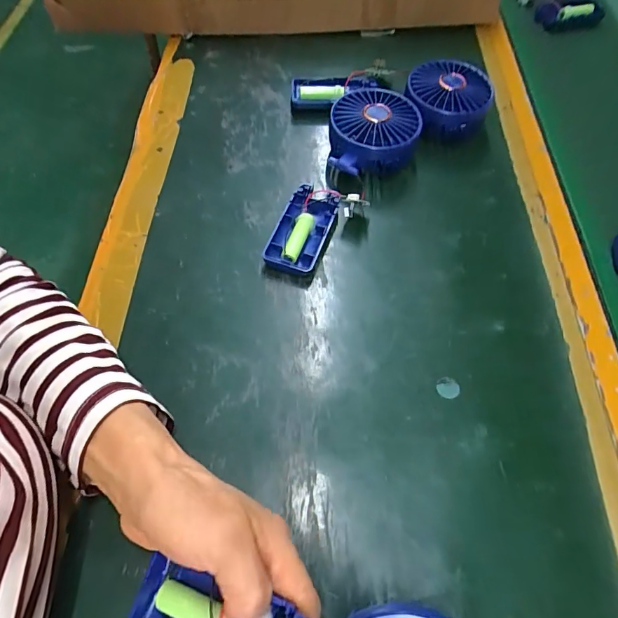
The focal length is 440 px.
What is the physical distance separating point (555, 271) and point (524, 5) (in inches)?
19.53

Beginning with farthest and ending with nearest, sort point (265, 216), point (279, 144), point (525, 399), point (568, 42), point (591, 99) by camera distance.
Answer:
point (591, 99) > point (568, 42) > point (279, 144) > point (265, 216) > point (525, 399)

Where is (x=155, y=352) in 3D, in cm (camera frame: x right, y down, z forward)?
(-11.7, 3.3, 33.3)

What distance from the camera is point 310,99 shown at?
48.3cm

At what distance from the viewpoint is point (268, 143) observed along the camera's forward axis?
1.491 ft

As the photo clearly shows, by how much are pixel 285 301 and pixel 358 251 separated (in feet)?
0.29

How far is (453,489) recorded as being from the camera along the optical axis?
29.0 cm

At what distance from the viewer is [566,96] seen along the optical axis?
0.66m

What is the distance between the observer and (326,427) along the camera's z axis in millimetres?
310

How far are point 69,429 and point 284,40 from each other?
52.6 centimetres

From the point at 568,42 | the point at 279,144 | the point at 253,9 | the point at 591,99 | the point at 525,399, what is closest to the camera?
the point at 525,399

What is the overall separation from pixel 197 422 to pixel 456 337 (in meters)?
0.21

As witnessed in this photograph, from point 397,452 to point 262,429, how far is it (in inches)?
3.74

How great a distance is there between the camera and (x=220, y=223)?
1.335 feet

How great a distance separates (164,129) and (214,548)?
409 millimetres

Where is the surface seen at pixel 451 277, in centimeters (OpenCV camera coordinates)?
(12.5, -2.7, 38.3)

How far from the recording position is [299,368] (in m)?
0.33

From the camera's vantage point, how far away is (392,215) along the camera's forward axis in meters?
0.43

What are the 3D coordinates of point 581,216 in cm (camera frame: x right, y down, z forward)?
(47.7, -16.1, 76.3)

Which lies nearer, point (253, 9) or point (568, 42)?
point (253, 9)

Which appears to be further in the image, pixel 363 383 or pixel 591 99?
pixel 591 99

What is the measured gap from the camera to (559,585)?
26.5 cm

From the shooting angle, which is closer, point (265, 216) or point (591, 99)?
point (265, 216)
